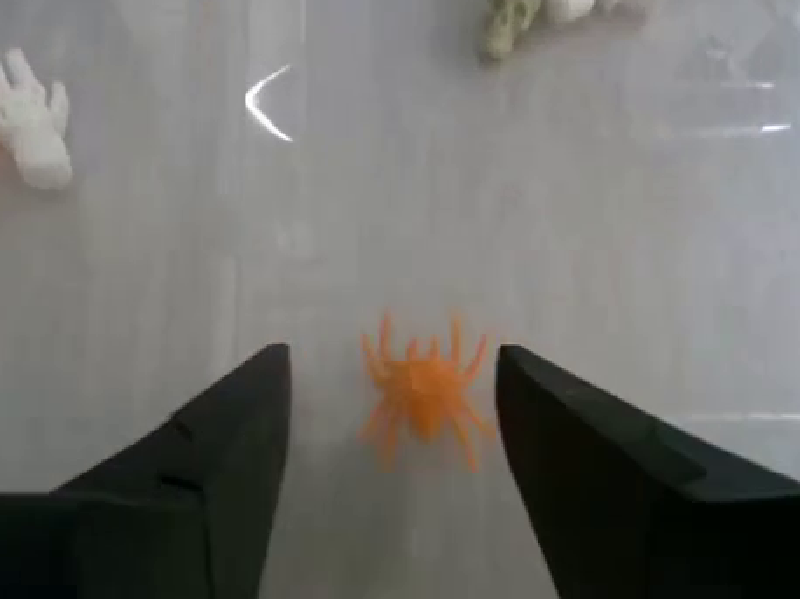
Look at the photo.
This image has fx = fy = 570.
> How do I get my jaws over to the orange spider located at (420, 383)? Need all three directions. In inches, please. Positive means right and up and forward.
[0.1, -0.2, 0.3]
